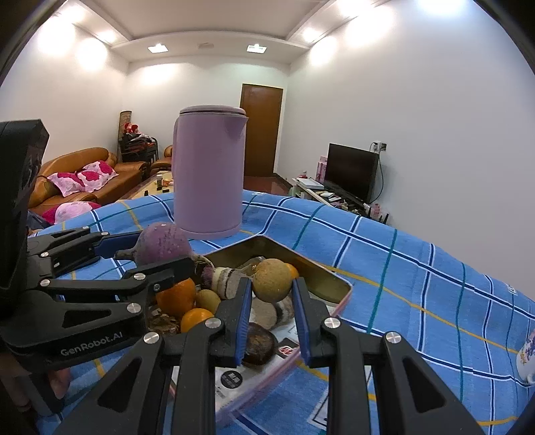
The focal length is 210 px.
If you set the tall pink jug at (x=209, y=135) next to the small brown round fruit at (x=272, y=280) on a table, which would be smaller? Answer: small brown round fruit
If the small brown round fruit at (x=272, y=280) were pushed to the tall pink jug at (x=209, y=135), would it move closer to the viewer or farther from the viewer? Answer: farther
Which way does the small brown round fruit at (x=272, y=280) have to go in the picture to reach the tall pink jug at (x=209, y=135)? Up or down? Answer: up
